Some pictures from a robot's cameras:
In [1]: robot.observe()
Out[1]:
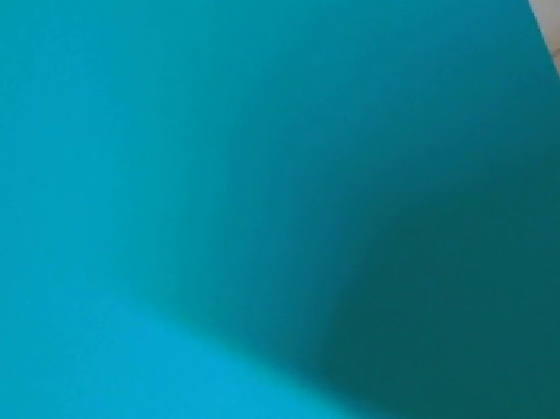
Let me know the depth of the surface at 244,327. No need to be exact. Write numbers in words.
Thirteen centimetres.
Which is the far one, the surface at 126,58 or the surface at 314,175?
The surface at 126,58.
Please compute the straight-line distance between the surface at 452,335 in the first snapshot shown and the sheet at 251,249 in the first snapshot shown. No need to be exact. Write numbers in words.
Five centimetres.
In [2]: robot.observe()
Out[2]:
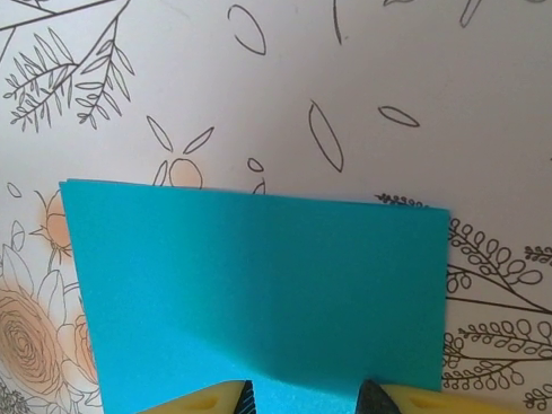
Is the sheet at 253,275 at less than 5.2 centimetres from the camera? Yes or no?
No.
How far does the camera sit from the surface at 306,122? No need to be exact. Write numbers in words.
Eight centimetres.
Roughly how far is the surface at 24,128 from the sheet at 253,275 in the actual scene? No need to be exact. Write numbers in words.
Eight centimetres.
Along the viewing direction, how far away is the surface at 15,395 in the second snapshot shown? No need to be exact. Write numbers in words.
Sixteen centimetres.
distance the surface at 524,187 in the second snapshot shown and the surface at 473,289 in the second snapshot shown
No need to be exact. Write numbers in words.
Two centimetres.
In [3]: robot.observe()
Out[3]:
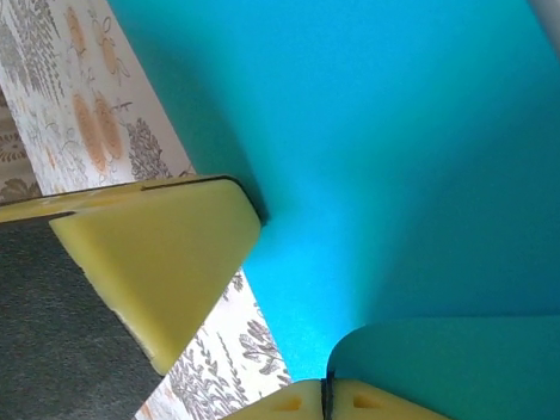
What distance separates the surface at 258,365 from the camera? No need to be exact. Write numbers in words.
Fifteen centimetres.
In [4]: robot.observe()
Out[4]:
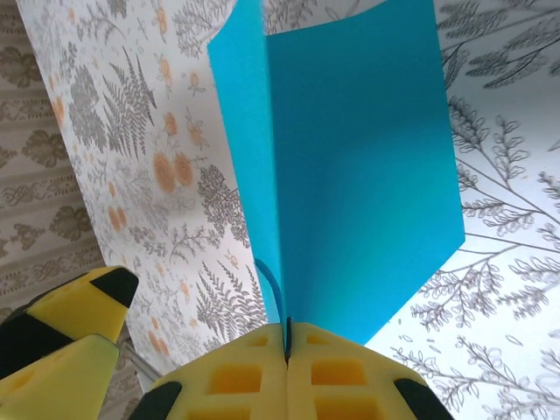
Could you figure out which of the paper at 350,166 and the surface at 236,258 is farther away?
The surface at 236,258.
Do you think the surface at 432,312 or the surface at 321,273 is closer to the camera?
The surface at 321,273.
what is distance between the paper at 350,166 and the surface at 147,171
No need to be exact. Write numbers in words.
Twenty-eight centimetres.
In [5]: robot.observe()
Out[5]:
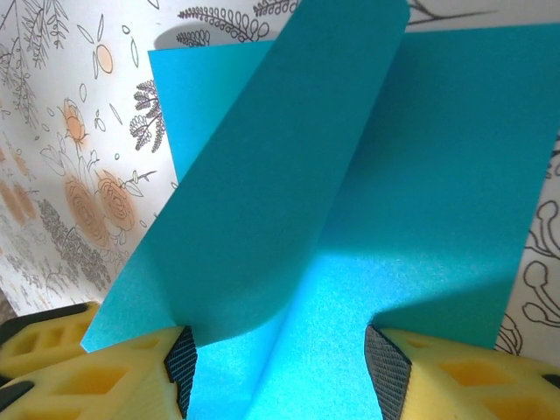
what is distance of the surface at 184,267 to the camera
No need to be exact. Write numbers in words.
Eight centimetres.
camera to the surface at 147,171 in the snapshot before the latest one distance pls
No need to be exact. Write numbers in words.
Thirty-five centimetres.
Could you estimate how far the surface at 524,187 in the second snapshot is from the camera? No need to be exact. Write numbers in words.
Six centimetres.
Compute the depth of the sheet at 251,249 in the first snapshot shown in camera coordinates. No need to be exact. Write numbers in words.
Thirteen centimetres.
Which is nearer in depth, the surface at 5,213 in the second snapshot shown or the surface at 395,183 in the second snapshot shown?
The surface at 395,183 in the second snapshot shown.
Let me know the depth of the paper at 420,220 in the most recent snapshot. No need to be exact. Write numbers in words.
Seven centimetres.
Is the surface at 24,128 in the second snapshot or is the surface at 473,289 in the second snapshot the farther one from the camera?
The surface at 24,128 in the second snapshot.
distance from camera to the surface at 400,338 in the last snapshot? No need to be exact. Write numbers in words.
Eight centimetres.
